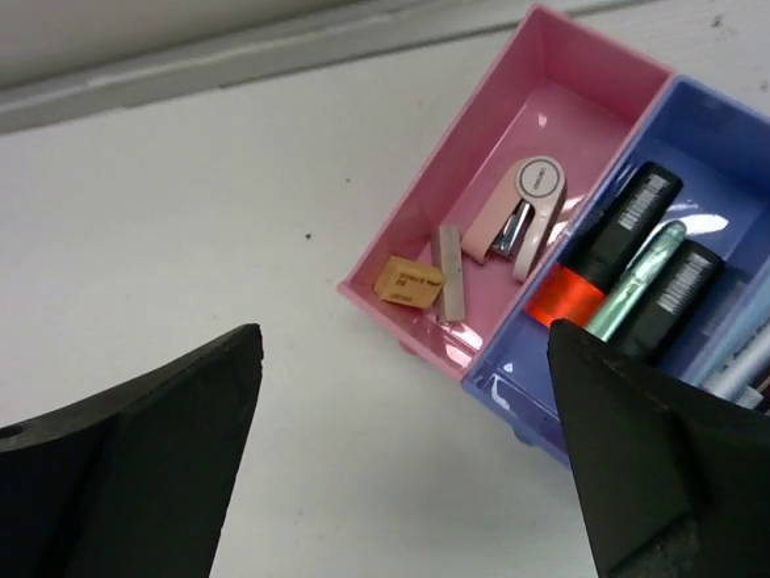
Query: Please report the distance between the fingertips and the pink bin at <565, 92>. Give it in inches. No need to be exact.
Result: 8 inches
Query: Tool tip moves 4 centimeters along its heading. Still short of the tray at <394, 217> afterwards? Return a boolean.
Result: true
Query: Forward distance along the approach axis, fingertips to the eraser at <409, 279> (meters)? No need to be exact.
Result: 0.09 meters
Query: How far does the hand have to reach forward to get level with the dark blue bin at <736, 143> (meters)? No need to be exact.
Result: 0.11 meters
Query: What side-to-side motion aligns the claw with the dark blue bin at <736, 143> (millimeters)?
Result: right: 151 millimeters
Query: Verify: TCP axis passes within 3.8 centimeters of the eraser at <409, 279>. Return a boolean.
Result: false
